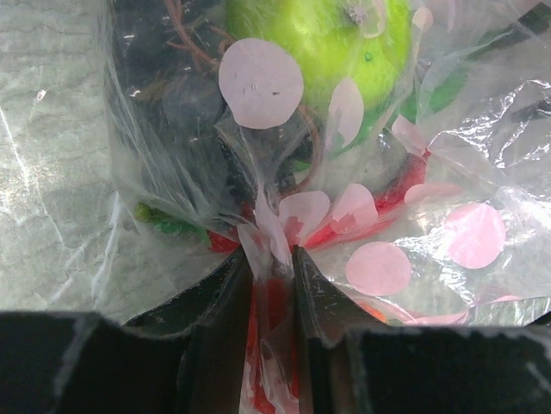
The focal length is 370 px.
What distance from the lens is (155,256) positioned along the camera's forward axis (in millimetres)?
167

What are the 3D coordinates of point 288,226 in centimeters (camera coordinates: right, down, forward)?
(0.5, 0.7, 13.6)

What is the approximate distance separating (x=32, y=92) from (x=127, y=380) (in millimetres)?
144

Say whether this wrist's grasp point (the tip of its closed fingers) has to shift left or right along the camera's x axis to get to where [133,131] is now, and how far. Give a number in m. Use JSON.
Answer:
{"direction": "left", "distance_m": 0.055}

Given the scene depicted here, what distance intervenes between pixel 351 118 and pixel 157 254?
0.102m

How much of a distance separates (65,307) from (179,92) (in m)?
0.097

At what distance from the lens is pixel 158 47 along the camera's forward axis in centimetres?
13.6

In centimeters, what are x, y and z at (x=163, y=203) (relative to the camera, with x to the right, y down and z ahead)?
(-4.7, -0.2, 15.6)

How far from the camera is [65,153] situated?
0.495 ft

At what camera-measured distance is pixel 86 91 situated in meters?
0.154

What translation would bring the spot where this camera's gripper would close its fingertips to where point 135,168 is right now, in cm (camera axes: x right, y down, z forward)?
(-5.7, -3.4, 0.6)

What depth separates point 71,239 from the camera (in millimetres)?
152

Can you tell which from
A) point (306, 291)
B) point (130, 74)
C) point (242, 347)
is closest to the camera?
point (306, 291)

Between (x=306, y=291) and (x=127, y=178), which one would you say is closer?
(x=306, y=291)

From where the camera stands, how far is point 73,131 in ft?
0.500

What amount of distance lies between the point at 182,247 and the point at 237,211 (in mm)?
50

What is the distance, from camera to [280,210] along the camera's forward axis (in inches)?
5.30

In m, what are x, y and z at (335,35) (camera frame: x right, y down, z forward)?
(0.020, -0.057, 0.124)

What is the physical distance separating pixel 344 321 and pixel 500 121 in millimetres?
162

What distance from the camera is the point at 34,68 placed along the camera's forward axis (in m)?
0.146

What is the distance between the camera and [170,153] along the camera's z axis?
139 mm

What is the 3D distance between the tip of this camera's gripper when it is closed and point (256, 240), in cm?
2.1

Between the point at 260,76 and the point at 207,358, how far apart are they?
77mm

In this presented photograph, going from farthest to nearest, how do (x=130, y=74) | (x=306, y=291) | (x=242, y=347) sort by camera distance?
(x=130, y=74), (x=242, y=347), (x=306, y=291)

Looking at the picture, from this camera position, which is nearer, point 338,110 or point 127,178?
point 338,110

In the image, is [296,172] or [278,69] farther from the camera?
[296,172]

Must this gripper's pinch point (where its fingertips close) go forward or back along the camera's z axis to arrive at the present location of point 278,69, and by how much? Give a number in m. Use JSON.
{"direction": "back", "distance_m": 0.041}
